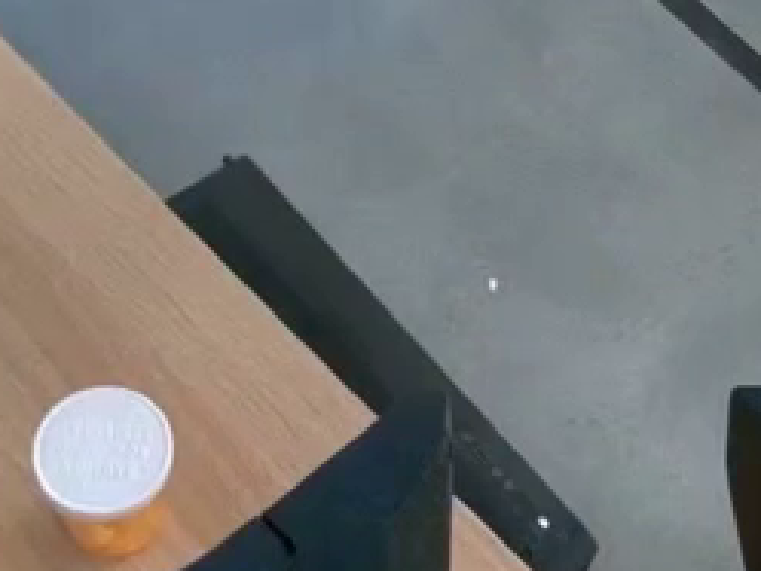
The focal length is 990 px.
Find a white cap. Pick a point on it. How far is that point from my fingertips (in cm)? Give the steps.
Where the fingertips would meet: pixel (607, 425), depth ≈ 10.9 cm
White cap: pixel (102, 450), depth ≈ 19.7 cm
Forward = object depth − fingertip depth = 19.7 − 10.9 = 8.8 cm
Right of the fingertips ≈ -9.2 cm
Down from the fingertips ≈ 2.0 cm
Straight-line distance = √(forward² + right² + down²) = √(8.8² + (-9.2)² + 2.0²) = 12.9 cm
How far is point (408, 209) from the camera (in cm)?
147.3
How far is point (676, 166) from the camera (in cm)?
166.0
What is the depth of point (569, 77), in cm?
168.0
